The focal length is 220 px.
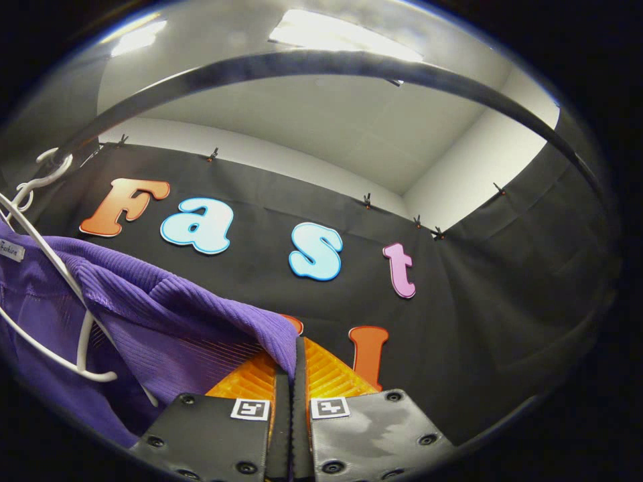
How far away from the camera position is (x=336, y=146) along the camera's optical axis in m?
1.570

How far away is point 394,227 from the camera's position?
979 millimetres

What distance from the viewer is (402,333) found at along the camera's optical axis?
67.8 centimetres

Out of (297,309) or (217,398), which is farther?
(297,309)

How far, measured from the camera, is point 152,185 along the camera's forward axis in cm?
55.5

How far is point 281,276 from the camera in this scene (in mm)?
625

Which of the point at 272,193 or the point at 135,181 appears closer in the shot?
the point at 135,181

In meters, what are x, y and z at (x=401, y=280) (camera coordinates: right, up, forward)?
(0.322, -0.172, 0.806)

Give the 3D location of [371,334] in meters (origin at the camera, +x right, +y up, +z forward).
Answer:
(0.170, -0.334, 0.622)

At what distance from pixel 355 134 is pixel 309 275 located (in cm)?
134.2

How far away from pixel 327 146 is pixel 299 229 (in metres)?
1.157

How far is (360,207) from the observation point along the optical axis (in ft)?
3.199

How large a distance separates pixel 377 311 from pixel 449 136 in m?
1.685

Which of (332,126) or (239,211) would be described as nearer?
(239,211)

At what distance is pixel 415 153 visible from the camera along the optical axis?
157.2 centimetres

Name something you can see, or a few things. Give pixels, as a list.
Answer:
- rail (327, 63)

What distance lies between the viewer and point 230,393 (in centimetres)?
6.8

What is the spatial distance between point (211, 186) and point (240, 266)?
37.6 cm
